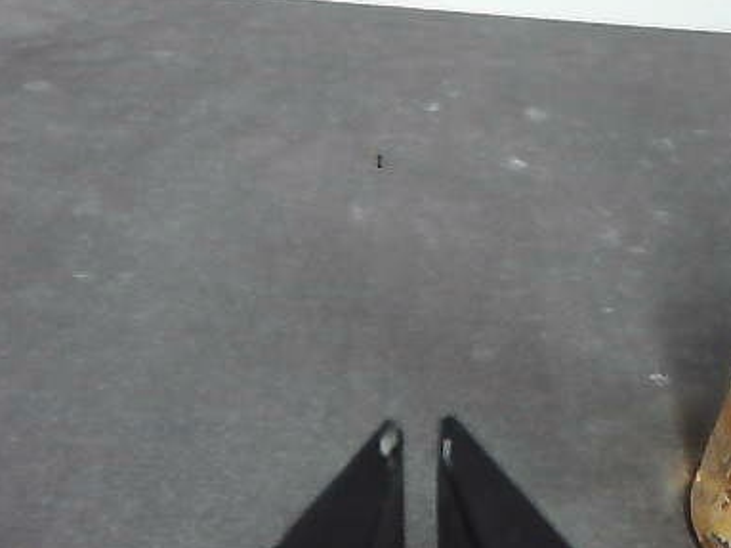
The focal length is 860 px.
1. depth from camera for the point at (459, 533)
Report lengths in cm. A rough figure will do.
10 cm or so.
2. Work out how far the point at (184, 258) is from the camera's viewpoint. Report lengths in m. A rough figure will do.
About 0.39 m.
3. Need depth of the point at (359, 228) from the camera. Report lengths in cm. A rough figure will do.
Roughly 41 cm.
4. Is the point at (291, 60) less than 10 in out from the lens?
No.
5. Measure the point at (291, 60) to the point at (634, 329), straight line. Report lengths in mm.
That's roughly 338 mm.
